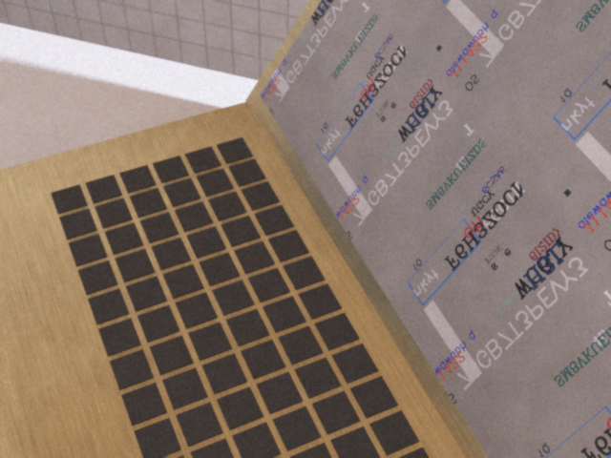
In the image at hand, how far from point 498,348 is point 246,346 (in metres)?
0.116

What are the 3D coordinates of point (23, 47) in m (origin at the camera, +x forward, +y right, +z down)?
(0.543, -0.186, -0.120)

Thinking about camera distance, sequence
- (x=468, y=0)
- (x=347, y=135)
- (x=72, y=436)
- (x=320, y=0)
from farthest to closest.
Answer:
(x=320, y=0), (x=347, y=135), (x=468, y=0), (x=72, y=436)

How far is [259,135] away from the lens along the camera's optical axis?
477mm

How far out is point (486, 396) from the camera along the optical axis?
347mm

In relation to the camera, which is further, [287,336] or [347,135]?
[347,135]

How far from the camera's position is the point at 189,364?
1.239 feet

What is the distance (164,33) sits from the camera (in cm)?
88.5

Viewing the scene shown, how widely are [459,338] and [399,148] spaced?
9.8 cm

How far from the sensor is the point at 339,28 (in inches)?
17.41

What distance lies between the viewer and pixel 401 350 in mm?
385

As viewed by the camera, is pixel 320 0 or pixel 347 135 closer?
pixel 347 135

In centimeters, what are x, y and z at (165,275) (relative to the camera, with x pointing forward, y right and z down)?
(40.9, -7.0, 2.3)

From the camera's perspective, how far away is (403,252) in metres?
0.391

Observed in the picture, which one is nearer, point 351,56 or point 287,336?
point 287,336

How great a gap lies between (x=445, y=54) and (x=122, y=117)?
0.212 meters

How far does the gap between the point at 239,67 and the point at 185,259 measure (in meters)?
0.509

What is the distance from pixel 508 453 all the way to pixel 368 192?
0.470ft

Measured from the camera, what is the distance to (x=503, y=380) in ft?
1.122

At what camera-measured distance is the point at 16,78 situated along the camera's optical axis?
0.522 m

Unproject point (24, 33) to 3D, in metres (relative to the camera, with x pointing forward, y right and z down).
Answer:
(0.552, -0.189, -0.131)

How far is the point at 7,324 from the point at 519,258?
23.7 cm

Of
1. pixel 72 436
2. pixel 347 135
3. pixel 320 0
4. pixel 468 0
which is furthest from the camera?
pixel 320 0
